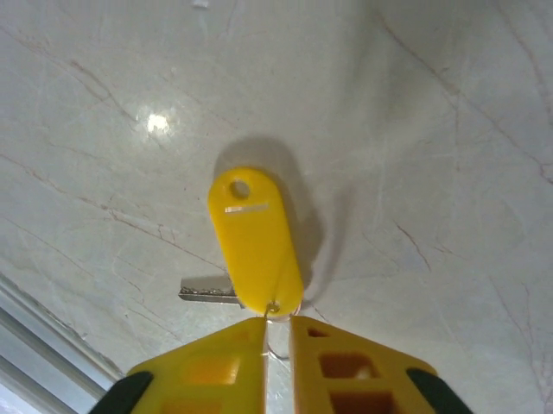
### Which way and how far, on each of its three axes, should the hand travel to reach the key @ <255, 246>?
I'd say 0.7 centimeters to the left, 1.9 centimeters up and 1.5 centimeters forward.

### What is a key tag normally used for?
It is attached to keys to label them so they can be told apart.

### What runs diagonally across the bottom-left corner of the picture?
A silvery, grooved rail or frame

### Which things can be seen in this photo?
Yellow key tag, key, metal ring, yellow gripper fingers, marbled surface, metallic rail

